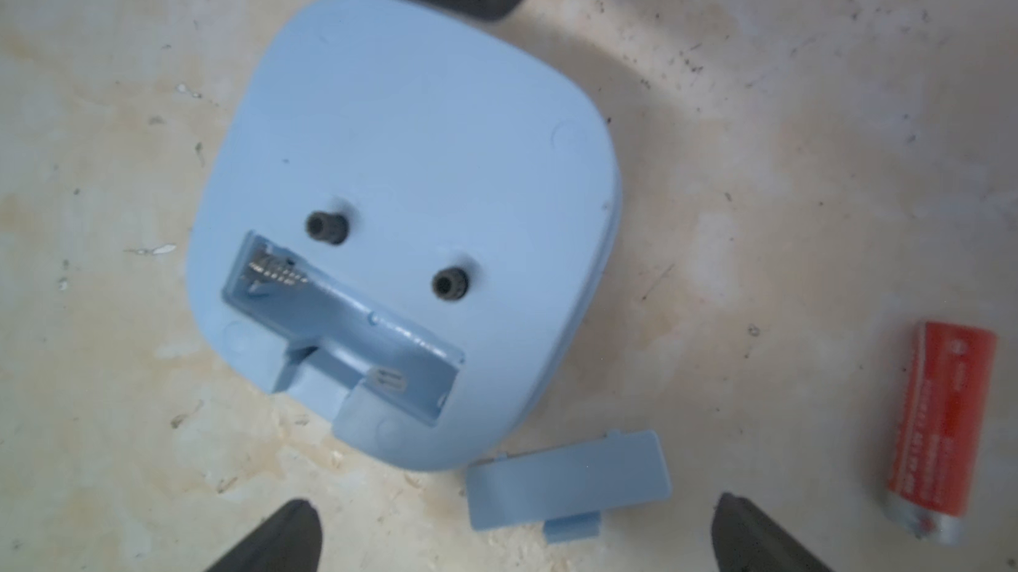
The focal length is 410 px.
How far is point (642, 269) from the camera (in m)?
0.117
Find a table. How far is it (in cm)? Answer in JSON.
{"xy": [831, 70], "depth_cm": 11.0}
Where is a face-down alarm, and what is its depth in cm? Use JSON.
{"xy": [402, 133], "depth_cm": 8.8}
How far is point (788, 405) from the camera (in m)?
0.111
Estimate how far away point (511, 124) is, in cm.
8.5
